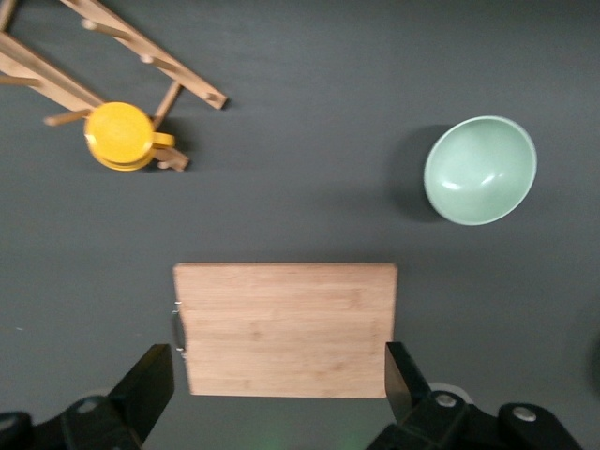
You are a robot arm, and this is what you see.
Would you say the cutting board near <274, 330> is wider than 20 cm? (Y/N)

Y.

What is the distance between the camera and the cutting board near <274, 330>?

569 mm.

